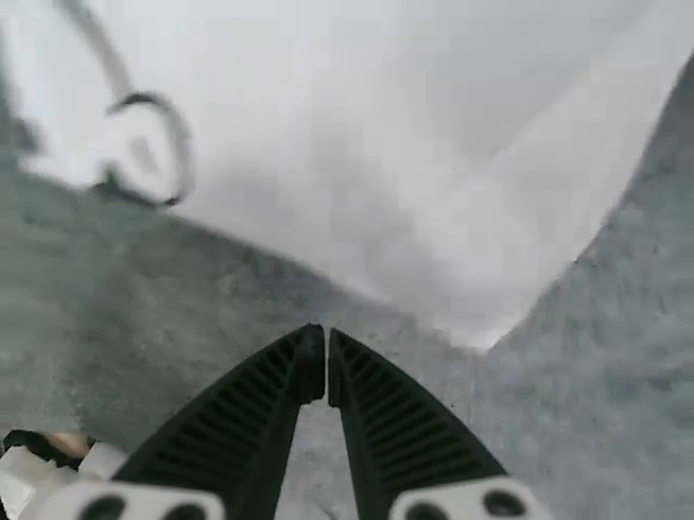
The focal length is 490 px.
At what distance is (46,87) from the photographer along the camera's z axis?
0.14m

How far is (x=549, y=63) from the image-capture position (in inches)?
4.64

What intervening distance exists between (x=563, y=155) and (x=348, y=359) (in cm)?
7.7

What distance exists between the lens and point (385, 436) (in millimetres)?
93

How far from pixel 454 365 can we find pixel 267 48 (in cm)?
12.1

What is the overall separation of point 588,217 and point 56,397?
0.23m

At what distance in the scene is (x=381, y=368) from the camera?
11.3cm

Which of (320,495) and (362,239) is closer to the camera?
(362,239)

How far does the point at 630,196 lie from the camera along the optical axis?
13.3 cm

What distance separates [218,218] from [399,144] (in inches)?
2.45

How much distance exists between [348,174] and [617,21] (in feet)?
0.24

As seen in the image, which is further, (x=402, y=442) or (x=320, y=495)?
(x=320, y=495)

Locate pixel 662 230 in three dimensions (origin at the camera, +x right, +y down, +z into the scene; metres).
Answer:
(0.089, -0.007, 0.137)

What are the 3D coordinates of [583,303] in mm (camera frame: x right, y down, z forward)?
(75, 15, 154)

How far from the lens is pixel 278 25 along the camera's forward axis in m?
0.12

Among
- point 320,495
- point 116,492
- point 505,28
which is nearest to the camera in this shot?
point 116,492

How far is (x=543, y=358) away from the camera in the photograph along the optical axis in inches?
6.62

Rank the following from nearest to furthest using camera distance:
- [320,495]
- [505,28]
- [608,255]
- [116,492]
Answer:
[116,492]
[505,28]
[608,255]
[320,495]

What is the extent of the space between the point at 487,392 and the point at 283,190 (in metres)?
0.10

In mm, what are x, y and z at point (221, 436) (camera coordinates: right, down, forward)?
(-22, 33, 90)

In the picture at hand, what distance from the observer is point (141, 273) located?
0.573 ft

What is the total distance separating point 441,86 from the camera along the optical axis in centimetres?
12.4
